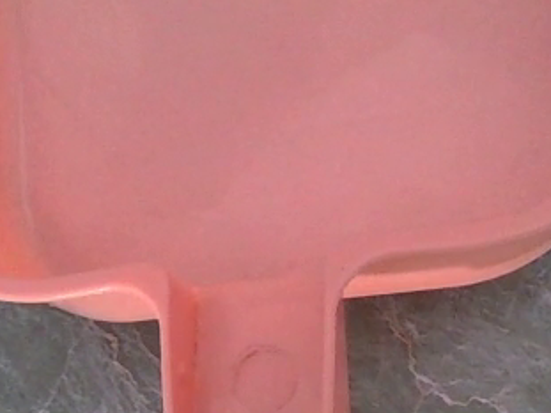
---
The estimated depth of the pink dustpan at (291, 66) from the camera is 150 millimetres.
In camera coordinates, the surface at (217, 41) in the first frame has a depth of 155 millimetres.
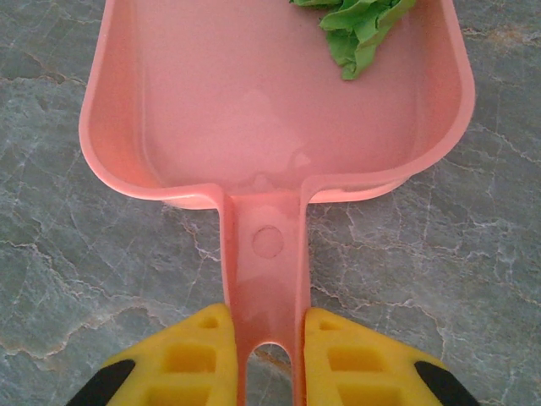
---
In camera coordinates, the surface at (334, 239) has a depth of 132 millimetres.
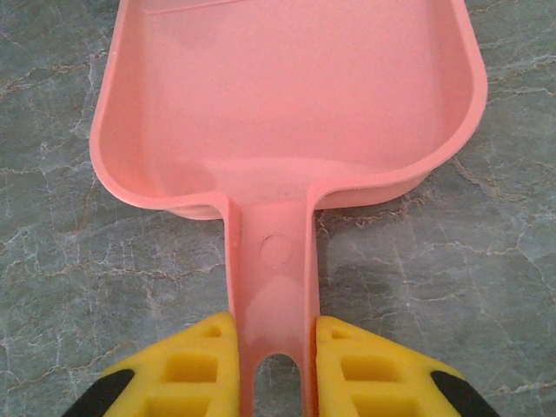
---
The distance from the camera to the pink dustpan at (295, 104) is 144 millimetres.
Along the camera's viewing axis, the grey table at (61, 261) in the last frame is 149 millimetres out.
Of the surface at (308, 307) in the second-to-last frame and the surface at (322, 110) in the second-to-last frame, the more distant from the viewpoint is the surface at (322, 110) in the second-to-last frame.
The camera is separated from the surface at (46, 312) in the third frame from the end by 154 millimetres.
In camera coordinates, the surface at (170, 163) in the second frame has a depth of 144 millimetres.
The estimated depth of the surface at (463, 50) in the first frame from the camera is 145 millimetres.
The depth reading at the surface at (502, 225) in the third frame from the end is 94 millimetres.
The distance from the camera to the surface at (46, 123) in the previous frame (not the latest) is 154 millimetres.
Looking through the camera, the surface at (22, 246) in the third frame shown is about 155 millimetres away.
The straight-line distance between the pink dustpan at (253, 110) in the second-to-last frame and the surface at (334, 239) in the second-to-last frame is 66 millimetres.
